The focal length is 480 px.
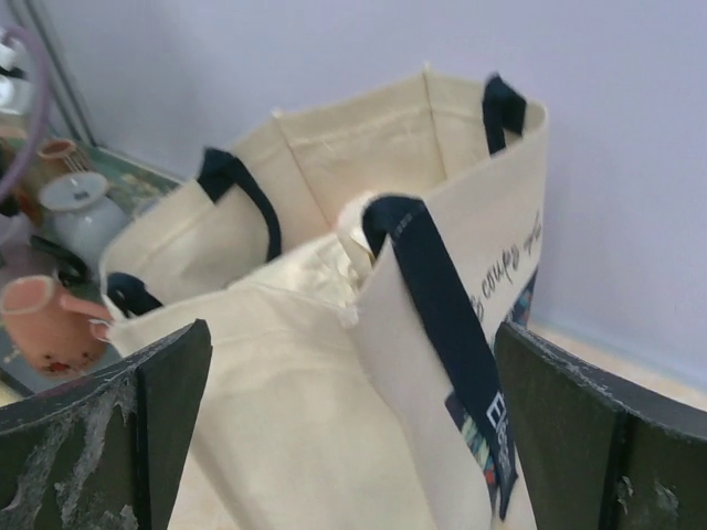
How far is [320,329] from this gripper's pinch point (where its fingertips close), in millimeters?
72

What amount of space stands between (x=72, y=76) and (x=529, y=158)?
709 millimetres

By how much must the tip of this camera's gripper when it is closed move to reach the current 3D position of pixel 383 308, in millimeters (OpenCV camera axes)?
(14, -2, 64)

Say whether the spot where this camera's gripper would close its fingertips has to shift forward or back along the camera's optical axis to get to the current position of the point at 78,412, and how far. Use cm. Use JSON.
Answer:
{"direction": "back", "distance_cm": 6.8}

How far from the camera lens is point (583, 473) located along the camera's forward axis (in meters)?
0.090

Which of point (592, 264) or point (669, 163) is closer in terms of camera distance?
point (669, 163)

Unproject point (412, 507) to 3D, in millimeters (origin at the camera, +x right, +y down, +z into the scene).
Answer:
(33, 133, 260)

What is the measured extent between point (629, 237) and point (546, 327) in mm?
130

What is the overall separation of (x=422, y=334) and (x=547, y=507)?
0.137 m

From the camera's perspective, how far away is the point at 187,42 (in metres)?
0.549

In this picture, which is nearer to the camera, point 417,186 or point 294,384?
point 294,384

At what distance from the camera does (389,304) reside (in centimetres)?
21.6

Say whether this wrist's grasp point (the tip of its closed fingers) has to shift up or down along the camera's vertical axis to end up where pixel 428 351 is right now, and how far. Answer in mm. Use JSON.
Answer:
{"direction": "down", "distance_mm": 23}

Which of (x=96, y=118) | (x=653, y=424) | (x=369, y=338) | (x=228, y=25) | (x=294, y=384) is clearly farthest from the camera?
(x=96, y=118)

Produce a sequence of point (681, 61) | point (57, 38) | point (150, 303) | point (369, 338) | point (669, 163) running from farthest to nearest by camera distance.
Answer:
point (57, 38) > point (669, 163) > point (681, 61) > point (150, 303) > point (369, 338)

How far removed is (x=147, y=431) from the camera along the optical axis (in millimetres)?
105

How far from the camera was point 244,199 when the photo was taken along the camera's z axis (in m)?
0.419

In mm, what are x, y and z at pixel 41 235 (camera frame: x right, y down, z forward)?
(-328, -31, 507)

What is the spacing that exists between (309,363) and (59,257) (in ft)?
1.318

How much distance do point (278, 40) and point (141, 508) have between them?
1.545 feet

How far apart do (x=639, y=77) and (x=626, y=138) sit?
0.047m

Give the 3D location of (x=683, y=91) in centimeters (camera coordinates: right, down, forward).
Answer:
(23.3, -12.3, 32.8)

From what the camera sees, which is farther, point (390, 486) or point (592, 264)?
point (592, 264)

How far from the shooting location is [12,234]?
51.1 centimetres

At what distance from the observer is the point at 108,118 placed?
2.402ft

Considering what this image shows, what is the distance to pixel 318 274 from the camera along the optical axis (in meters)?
0.329

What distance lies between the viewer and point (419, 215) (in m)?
0.229
